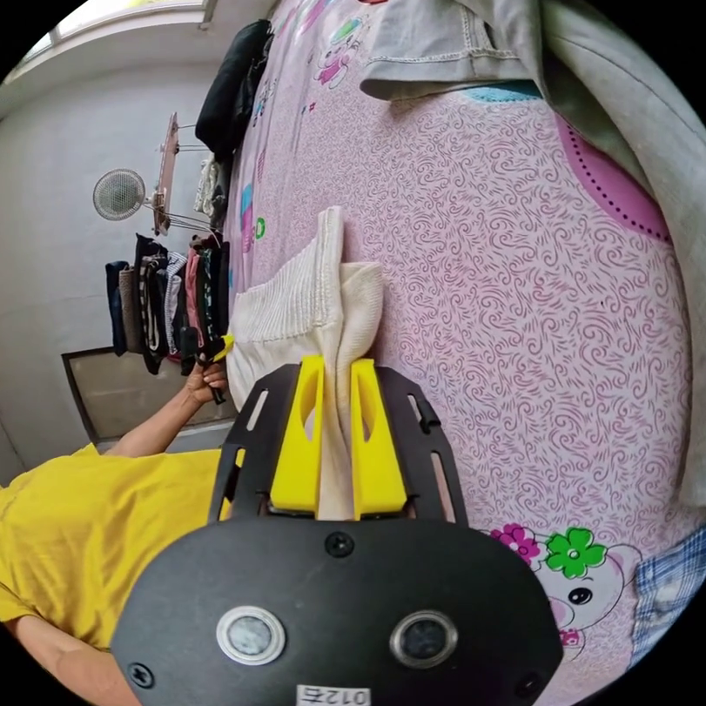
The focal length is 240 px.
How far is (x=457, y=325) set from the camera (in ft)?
0.402

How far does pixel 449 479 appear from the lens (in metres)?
0.066

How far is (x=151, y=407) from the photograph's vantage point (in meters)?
1.646

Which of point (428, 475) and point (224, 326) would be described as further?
point (224, 326)

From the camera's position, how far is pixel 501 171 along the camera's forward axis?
8.6 cm

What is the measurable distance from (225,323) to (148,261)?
383 mm

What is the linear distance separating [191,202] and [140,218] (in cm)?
42.4

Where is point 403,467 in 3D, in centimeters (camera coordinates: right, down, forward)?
(1.6, 3.4, 6.8)

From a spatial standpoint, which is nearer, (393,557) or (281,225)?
(393,557)

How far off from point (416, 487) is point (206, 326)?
0.975 meters

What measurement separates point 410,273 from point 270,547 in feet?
0.486

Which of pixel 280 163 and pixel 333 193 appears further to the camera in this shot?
pixel 280 163

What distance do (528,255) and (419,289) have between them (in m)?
0.066

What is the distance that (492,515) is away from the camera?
0.105 meters

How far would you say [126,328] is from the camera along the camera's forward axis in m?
0.658

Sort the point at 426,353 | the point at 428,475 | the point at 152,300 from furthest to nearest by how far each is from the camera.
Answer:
the point at 152,300 → the point at 426,353 → the point at 428,475

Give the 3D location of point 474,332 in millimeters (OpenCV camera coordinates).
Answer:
(61, -10, 115)

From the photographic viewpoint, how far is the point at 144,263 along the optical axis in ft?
2.060

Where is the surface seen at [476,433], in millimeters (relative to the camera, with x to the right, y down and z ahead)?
(66, 42, 116)

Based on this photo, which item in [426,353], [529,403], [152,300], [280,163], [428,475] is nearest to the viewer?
[428,475]

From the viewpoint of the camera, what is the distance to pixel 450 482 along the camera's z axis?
6.5cm

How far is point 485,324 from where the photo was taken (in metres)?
0.109

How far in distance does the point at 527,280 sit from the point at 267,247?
1.190ft
